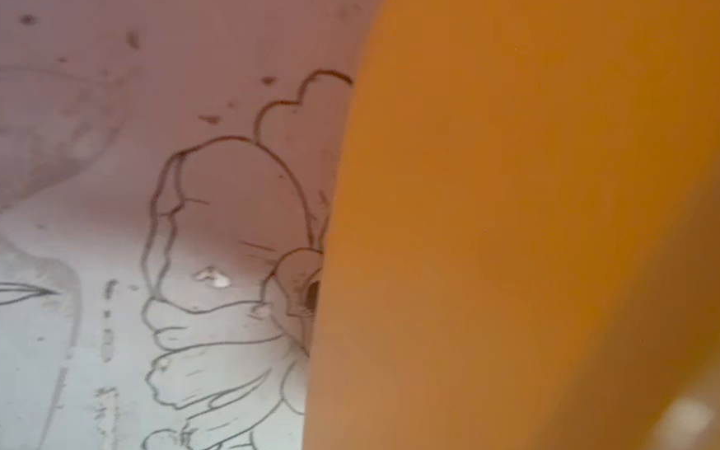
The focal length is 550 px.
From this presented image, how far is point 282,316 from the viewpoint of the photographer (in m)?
0.126

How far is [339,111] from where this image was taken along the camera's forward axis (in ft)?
0.347

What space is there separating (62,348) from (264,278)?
4.4 cm

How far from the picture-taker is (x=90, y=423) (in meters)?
0.125

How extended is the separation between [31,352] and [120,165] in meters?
0.044

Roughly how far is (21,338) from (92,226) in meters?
0.029

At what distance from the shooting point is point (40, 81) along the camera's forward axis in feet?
0.290

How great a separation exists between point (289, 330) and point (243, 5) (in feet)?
0.221

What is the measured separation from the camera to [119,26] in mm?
88

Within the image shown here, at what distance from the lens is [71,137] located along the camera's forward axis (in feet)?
0.308

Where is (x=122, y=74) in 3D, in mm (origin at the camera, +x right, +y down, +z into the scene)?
(-40, -23, 92)

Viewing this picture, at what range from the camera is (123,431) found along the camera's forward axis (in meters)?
0.130

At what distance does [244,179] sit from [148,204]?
0.018 meters

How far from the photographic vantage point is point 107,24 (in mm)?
88

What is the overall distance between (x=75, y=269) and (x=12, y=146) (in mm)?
25

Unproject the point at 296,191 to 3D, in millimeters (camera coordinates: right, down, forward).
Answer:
(-13, -6, 112)

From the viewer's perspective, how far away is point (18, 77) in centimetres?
8.7

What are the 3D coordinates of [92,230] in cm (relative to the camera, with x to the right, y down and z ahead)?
(-5.1, 0.1, 10.3)
